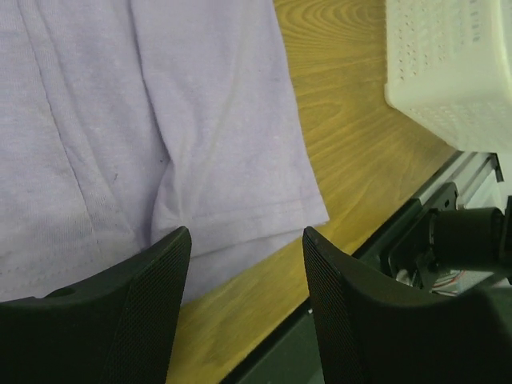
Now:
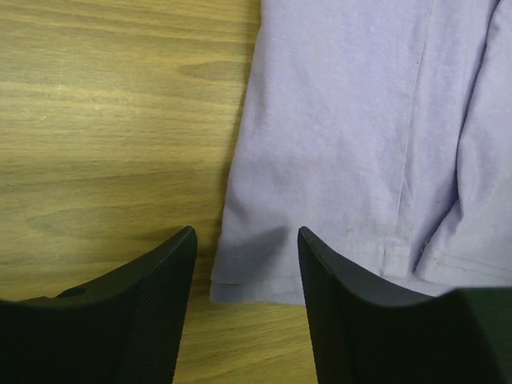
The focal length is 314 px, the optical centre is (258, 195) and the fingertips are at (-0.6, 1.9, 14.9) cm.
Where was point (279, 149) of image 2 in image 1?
out of view
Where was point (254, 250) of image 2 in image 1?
out of view
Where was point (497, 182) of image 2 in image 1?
[213, 109]
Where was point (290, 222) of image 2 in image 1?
out of view
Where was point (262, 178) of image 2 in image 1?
out of view
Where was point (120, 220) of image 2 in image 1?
out of view
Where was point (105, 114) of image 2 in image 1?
out of view
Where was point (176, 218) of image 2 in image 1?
out of view
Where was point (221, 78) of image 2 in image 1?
out of view
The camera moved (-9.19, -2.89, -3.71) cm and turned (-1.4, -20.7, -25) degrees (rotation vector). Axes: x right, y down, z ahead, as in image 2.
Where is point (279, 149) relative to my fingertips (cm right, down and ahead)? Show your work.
Match in image 1: out of view, so can't triangulate
Depth by eye ≈ 15.4 cm
Right of the camera = (x − centre x) × depth / focal length = (279 − 258) × 15.4 / 314 = 1.0 cm
Down from the camera = (y − centre y) × depth / focal length = (149 − 195) × 15.4 / 314 = -2.3 cm
From the fingertips = (right, down, depth) − fingertips = (1.0, -2.3, 15.4) − (-0.6, 1.9, 14.9) = (1.6, -4.2, 0.5) cm
Is that point where the fingertips would close? no
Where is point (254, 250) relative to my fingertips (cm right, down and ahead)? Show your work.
Match in image 1: out of view, so can't triangulate
Depth by eye ≈ 15.7 cm
Right of the camera = (x − centre x) × depth / focal length = (254 − 258) × 15.7 / 314 = -0.2 cm
Down from the camera = (y − centre y) × depth / focal length = (250 − 195) × 15.7 / 314 = 2.8 cm
From the fingertips = (right, down, depth) − fingertips = (-0.2, 2.8, 15.7) − (-0.6, 1.9, 14.9) = (0.4, 0.9, 0.8) cm
Is that point where the fingertips would close? maybe
